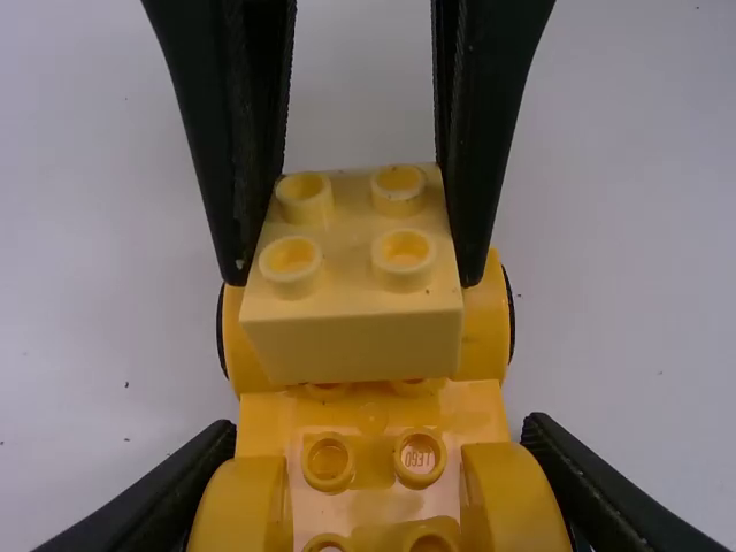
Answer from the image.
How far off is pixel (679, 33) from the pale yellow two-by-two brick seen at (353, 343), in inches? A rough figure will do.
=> Roughly 8 inches in a straight line.
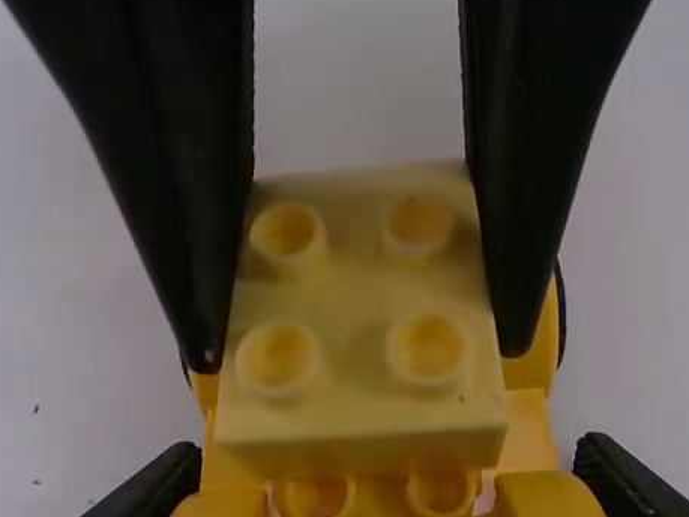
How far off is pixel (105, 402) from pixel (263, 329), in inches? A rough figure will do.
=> Roughly 2 inches in a straight line.
